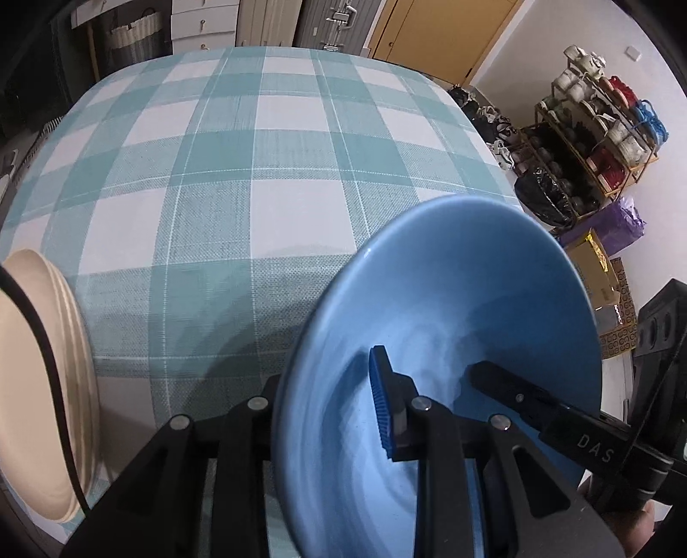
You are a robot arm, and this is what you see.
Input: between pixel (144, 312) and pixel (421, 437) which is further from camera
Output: Pixel (144, 312).
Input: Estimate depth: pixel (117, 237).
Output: 14.4 cm.
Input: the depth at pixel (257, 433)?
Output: 6.5 cm.
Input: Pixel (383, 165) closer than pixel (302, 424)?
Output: No.
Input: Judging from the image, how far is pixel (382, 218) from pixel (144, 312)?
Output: 19.1 cm.
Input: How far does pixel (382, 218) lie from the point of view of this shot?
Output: 20.9 cm.
